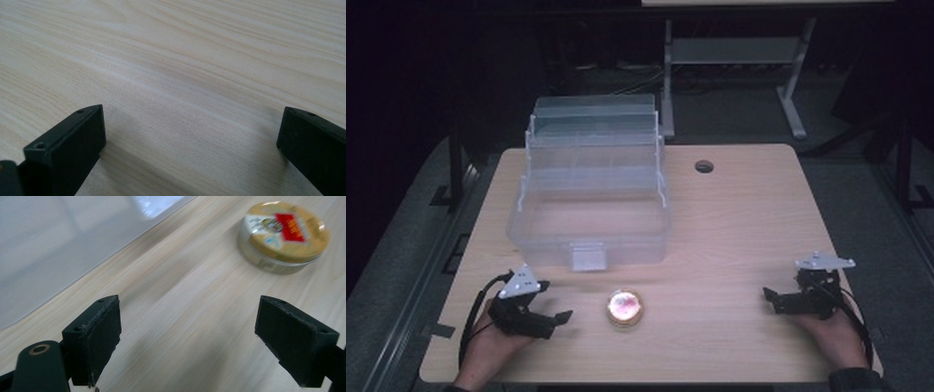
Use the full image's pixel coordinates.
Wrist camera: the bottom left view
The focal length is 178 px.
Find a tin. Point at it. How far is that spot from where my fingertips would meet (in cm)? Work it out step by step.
Where the fingertips would meet: pixel (188, 305), depth ≈ 11.4 cm
Tin: pixel (284, 236), depth ≈ 14.5 cm
Forward = object depth − fingertip depth = 14.5 − 11.4 = 3.1 cm
Right of the fingertips ≈ 8.2 cm
Down from the fingertips ≈ -5.5 cm
Total distance = √(forward² + right² + down²) = √(3.1² + 8.2² + (-5.5)²) = 10.3 cm
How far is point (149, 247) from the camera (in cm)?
16.8
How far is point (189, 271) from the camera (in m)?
0.156
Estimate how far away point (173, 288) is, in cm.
14.8
